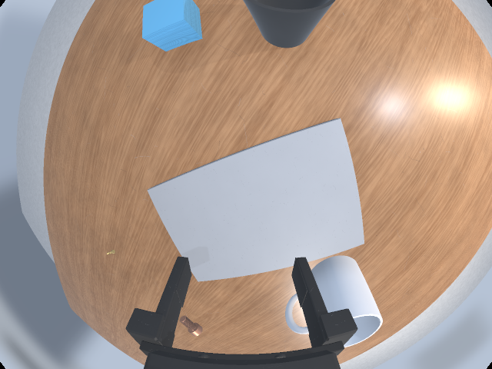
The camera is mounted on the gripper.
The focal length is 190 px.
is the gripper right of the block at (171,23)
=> yes
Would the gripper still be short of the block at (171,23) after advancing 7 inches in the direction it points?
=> no
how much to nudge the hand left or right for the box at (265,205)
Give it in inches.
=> 1 right
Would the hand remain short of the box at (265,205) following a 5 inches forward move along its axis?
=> no
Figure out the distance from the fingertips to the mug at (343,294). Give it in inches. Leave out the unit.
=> 5
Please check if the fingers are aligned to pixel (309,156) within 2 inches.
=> no
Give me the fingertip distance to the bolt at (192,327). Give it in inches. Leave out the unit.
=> 13
